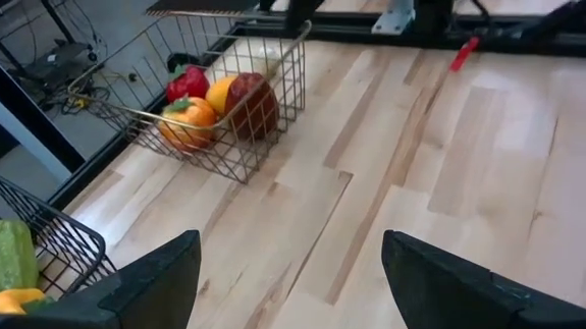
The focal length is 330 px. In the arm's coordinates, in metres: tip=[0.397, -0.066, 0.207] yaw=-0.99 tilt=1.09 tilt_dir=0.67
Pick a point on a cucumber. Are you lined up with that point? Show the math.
Cucumber: at (11, 264)
Spot straight below the gripper: below the picture
Gap right in the picture ≈ -0.334 m
Gap up in the picture ≈ 0.124 m
Picture right, in the arm's axes = (cos(yaw), sin(yaw)) = (cos(-0.99), sin(-0.99)) = (0.549, -0.836)
Picture up, in the arm's axes = (-sin(yaw), cos(yaw)) = (0.836, 0.549)
Move = gap right × picture right + gap up × picture up = -0.334 × (0.549, -0.836) + 0.124 × (0.836, 0.549) = (-0.080, 0.347) m
Goal = tip + move = (0.397, -0.066) + (-0.080, 0.347) = (0.317, 0.281) m
Distance to move = √((-0.080)² + 0.347²) = 0.356 m
Lined up (within 0.02 m)? 0.356 ≥ 0.02, so no
